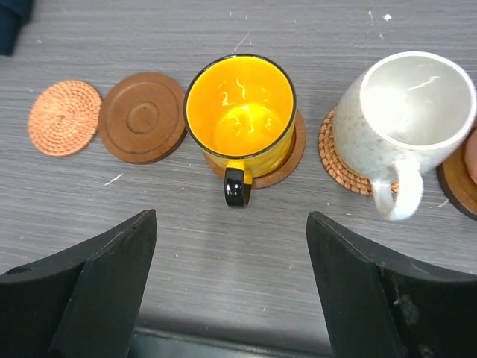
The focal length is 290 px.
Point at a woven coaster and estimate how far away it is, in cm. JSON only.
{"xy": [335, 160], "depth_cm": 29.4}
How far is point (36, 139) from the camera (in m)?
0.35
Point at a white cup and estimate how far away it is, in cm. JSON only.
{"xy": [406, 104], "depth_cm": 24.4}
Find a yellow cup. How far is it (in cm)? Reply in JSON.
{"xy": [240, 112], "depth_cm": 30.3}
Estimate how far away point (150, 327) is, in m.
0.28
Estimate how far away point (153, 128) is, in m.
0.33
